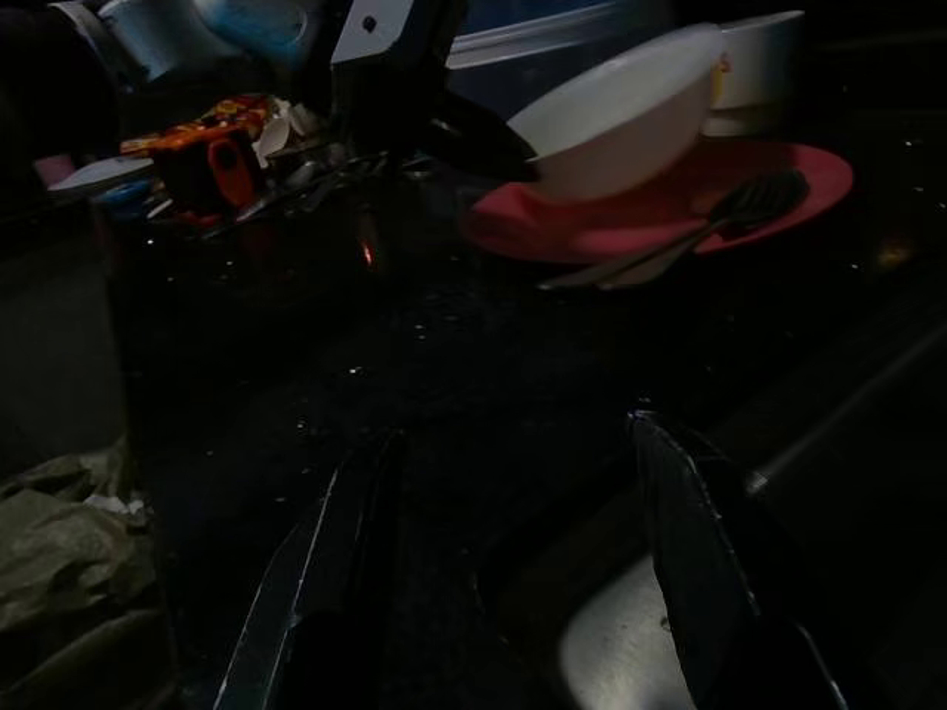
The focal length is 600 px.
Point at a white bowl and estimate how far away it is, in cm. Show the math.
Location: (648, 117)
Endpoints: (538, 165), (712, 78)
Size in pixels = sqrt((712 - 538)**2 + (165 - 78)**2) = 195 px
Physical size ~ 9.6 cm
Distance from the camera = focal length * physical size / size in pixels = 600 * 9.6 / 195 = 29.5 cm
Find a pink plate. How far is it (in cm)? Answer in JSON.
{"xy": [511, 222], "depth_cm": 38.3}
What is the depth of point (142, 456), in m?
0.25
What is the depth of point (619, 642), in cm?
14.0
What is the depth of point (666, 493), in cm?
9.3
